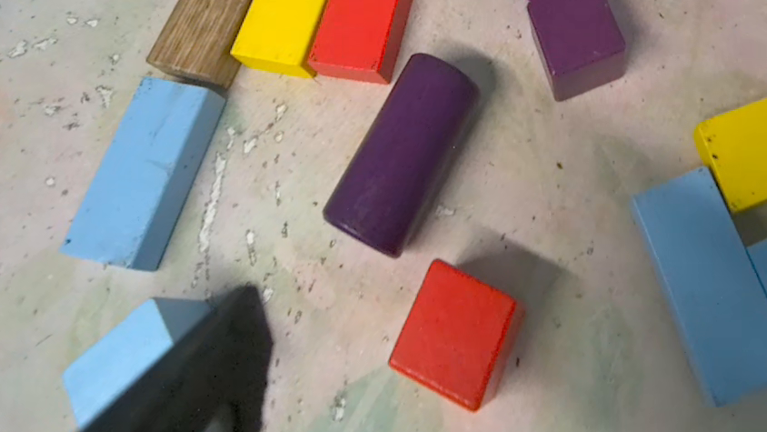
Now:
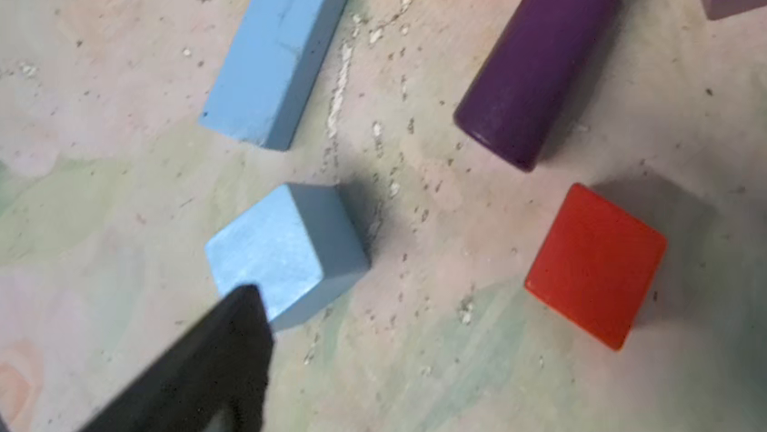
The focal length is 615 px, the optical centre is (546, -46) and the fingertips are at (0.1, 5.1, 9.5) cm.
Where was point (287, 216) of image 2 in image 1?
[154, 331]
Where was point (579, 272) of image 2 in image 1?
[441, 347]
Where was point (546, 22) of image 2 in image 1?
[409, 116]
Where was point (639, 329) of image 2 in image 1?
[501, 393]
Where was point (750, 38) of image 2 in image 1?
[592, 114]
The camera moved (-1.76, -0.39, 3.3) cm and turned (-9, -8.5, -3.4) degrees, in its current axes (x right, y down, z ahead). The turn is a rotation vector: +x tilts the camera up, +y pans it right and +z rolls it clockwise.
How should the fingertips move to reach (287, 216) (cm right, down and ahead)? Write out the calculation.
In image 1: (154, 331)
Lens distortion: small, but non-square pixels can throw off triangulation
Depth by eye ≈ 18.1 cm
Right of the camera ≈ -7.7 cm
Down from the camera ≈ 7.2 cm
Offset = (right, down, depth) - fingertips = (-7.7, 7.2, 18.1) - (0.1, 5.1, 9.5) = (-7.8, 2.1, 8.6) cm
Would the fingertips close on that exact spot? no
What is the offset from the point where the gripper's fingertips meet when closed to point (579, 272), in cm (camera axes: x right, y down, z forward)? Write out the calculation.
In image 1: (441, 347)
Lens distortion: small
With the camera's turn undone = (441, 347) rotated by (9, 8.5, 3.4) degrees = (520, 214)
Shift in x = 520 - 579 = -59 px
Pixels from centre = 520 - 546 = -26 px
Depth = (focal length * move right - pixels from centre * move ahead) / shift = (615 * (-1.76) - (-26) * 3.3) / (-59) = (-1082.4 - (-85.8)) / (-59) = -996.6 / (-59) = 16.9 cm
Right of the camera ≈ 0.9 cm
Down from the camera ≈ 8.1 cm
Offset = (right, down, depth) - fingertips = (0.9, 8.1, 16.9) - (0.1, 5.1, 9.5) = (0.8, 3.0, 7.4) cm
Would the fingertips close on that exact spot? no
